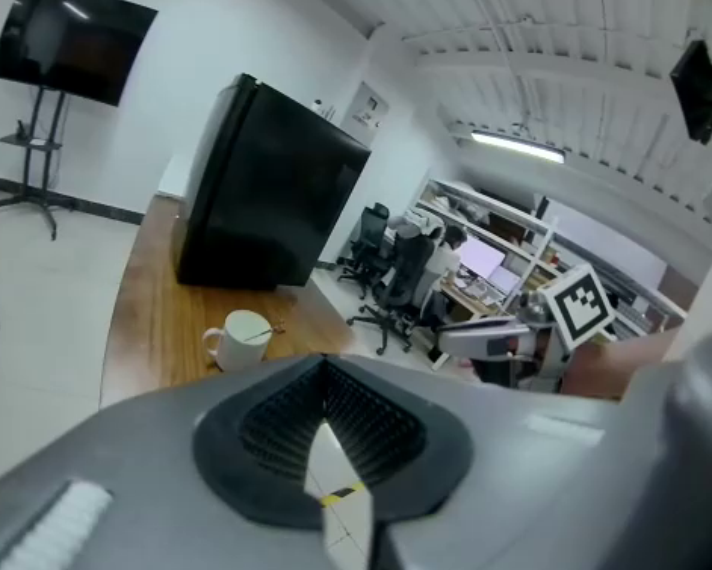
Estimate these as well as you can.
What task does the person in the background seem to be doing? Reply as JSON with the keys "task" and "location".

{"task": "working at a computer", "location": "desk"}

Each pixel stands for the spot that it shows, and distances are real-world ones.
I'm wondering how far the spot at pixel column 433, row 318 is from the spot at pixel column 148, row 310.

Approximately 1.78 metres

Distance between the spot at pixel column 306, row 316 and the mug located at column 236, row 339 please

Approximately 0.32 metres

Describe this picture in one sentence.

A wide-angle view past a gripper shows a wooden table with a white mug and a large black box-like appliance, in an office with desks, chairs, a seated person and a wall-side screen.

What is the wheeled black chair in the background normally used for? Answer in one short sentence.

It is normally used for sitting on while working at a desk.

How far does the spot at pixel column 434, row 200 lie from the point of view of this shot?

Approximately 3.39 metres

